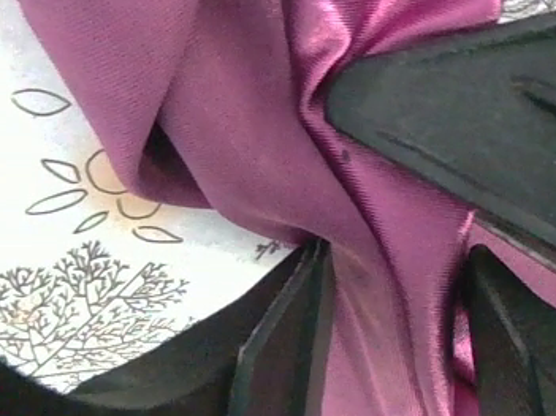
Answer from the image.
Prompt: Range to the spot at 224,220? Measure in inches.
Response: 5.7

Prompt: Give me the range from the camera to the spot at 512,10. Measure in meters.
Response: 0.151

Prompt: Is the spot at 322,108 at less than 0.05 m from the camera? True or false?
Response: false

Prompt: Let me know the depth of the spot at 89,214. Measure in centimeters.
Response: 13.4

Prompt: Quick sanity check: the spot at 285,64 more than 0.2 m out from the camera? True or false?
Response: false

